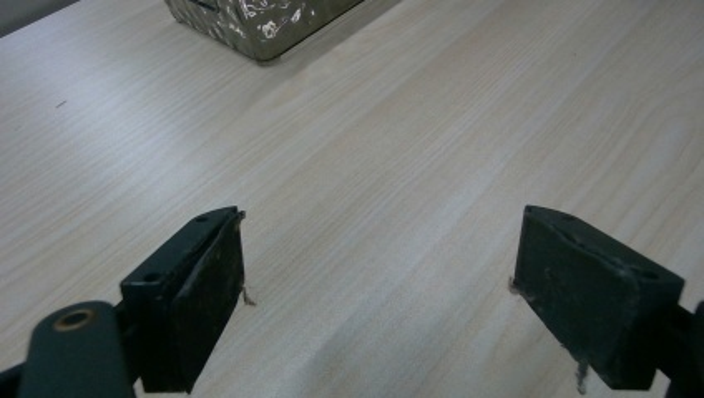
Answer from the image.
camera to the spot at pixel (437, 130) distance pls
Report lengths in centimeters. 18.5 cm
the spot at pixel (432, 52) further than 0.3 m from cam No
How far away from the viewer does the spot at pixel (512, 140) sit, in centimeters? 17.3 cm
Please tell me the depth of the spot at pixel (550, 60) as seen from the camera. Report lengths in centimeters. 20.6 cm
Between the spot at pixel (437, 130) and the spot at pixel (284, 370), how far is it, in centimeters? 13.2 cm
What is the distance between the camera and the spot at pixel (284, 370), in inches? 4.9 in
